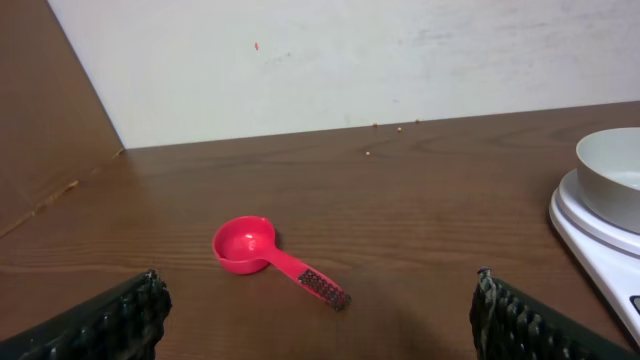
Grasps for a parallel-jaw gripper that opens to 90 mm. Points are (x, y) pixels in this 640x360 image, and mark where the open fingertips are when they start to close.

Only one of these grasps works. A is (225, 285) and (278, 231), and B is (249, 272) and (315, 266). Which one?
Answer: A

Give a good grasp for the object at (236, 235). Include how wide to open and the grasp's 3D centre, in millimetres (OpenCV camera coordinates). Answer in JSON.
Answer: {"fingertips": [[237, 286], [276, 229]], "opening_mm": 84, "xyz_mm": [-68, 79, 344]}

